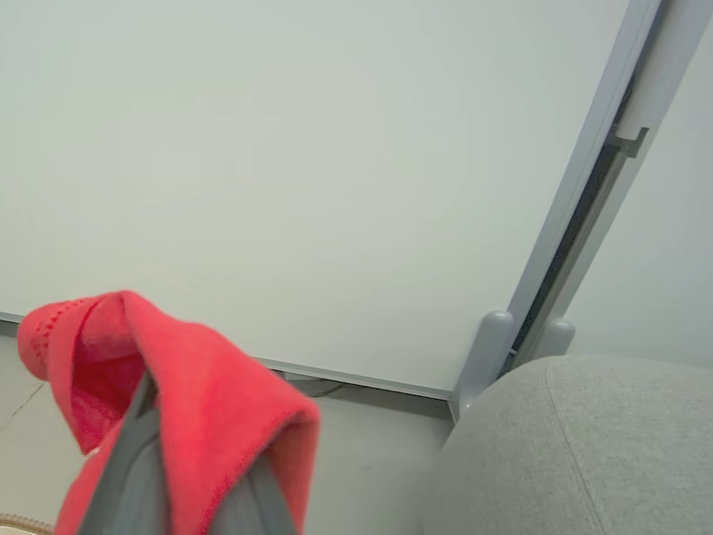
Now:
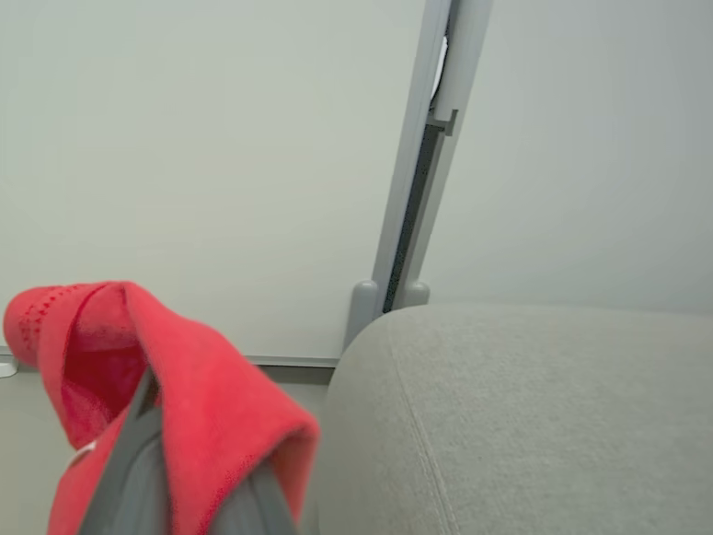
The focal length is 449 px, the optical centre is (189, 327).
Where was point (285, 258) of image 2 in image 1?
[408, 274]
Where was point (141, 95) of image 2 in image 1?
[277, 84]
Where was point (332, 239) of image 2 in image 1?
[467, 260]
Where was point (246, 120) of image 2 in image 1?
[390, 119]
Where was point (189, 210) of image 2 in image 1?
[310, 212]
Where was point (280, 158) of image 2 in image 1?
[422, 165]
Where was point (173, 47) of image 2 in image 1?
[321, 34]
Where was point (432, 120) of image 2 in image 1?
[613, 137]
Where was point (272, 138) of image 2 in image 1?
[418, 142]
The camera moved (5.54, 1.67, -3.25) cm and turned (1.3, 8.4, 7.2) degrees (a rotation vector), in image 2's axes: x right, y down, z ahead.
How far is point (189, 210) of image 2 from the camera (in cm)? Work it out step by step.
In image 1: (310, 212)
Lens distortion: small
With the camera's turn undone = (310, 212) rotated by (-1.3, -8.4, -7.2) degrees = (227, 216)
Disparity in x = 227 - 189 = 38 px
Pixels from centre = 227 - 189 = 38 px
Depth = (focal length × move right - pixels from centre × move ahead) / disparity = (449 × 5.54 - 38 × (-3.25)) / 38 = (2487.46 - (-123.5)) / 38 = 2610.96 / 38 = 68.7 cm
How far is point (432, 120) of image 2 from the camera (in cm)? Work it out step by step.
In image 1: (613, 137)
Lens distortion: too large to triangulate
Depth by eye ≈ 59.5 cm
